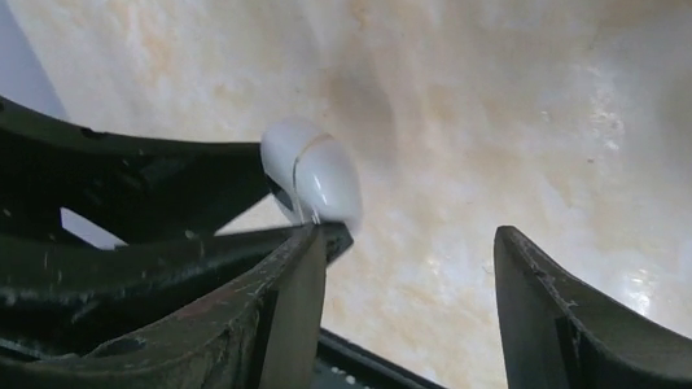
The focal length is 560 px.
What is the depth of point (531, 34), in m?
0.169
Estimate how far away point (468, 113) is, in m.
0.202
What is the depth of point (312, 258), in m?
0.123
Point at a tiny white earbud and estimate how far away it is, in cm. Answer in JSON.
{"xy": [305, 158], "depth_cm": 20.0}
